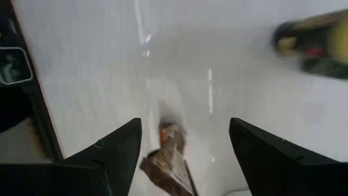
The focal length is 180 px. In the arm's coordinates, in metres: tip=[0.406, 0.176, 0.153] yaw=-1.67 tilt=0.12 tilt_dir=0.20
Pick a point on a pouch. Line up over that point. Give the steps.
Pouch: at (169, 160)
Where the gripper would land: (184, 84)
Gap right in the image: about -0.018 m
Gap up in the image: about -0.076 m
Image right, in the arm's axes = (cos(yaw), sin(yaw)) = (cos(-1.67), sin(-1.67)) = (-0.099, -0.995)
Image up, in the arm's axes = (-sin(yaw), cos(yaw)) = (0.995, -0.099)
Move = gap right * image right + gap up * image up = -0.018 * (-0.099, -0.995) + (-0.076) * (0.995, -0.099) = (-0.074, 0.025) m
Goal = tip + move = (0.406, 0.176) + (-0.074, 0.025) = (0.332, 0.201) m
Distance to move = sqrt((-0.074)^2 + 0.025^2) = 0.078 m
Already lined up (within 0.02 m)? 0.078 >= 0.02, so no
